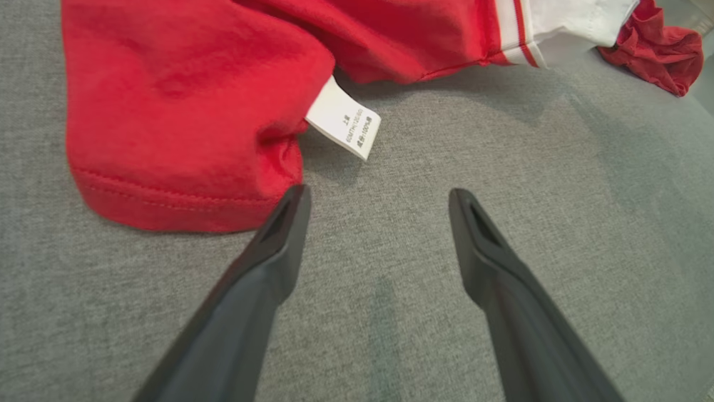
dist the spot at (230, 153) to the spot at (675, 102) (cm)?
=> roughly 47 cm
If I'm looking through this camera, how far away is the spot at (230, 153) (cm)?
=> roughly 11 cm
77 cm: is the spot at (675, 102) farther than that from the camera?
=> nope
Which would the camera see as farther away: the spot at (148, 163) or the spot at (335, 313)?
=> the spot at (335, 313)
